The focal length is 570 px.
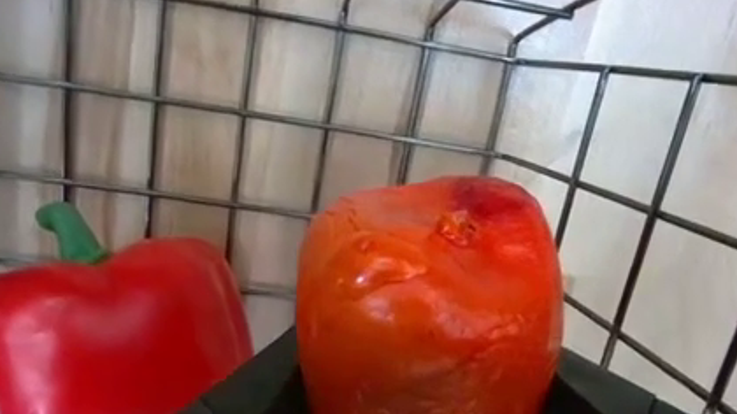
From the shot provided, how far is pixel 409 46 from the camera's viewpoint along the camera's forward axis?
0.566ft

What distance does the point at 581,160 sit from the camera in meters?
0.181

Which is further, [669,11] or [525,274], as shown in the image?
[669,11]

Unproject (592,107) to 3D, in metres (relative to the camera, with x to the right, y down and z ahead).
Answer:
(0.069, -0.030, 0.179)

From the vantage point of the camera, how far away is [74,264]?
0.129 metres

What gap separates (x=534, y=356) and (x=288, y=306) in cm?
12.6

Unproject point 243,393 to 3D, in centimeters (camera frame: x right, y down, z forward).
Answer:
(-1.7, 2.5, 7.4)

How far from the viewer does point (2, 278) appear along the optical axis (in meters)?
0.121

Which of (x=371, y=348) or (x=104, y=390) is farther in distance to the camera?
(x=104, y=390)

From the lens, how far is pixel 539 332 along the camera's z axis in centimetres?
7.3

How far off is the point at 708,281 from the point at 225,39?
182 mm

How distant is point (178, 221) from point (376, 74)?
77 mm

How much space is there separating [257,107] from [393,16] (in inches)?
1.90

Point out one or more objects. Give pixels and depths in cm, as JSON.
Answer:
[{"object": "red pepper", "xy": [72, 351], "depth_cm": 11.4}]

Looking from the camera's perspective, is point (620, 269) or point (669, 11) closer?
point (669, 11)

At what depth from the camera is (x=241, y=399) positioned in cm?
7.3

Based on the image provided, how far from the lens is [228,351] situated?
0.136m

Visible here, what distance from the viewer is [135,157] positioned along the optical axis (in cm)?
17.3
